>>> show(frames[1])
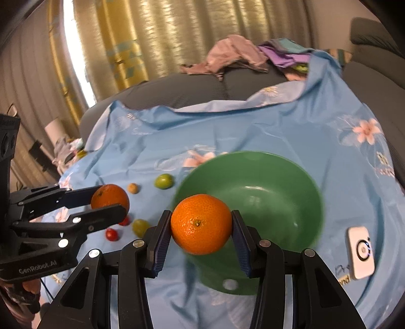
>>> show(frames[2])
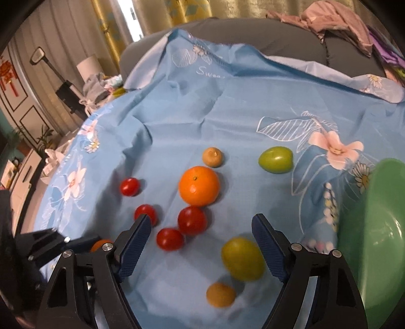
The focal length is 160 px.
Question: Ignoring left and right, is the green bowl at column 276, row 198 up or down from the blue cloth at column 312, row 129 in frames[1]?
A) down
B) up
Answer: A

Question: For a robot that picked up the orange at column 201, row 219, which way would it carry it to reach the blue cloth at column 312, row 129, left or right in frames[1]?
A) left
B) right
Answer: B

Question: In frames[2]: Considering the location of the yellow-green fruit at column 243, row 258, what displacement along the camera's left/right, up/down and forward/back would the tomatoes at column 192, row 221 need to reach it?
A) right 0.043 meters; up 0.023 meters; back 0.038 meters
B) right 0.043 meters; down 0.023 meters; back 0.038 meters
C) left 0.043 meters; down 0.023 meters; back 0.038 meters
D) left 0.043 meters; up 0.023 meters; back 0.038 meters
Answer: B

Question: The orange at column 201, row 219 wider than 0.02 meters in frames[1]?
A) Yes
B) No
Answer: A

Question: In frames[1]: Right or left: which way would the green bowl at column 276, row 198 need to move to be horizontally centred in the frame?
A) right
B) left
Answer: B

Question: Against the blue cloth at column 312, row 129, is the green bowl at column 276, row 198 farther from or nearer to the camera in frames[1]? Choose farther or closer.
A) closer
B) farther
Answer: A

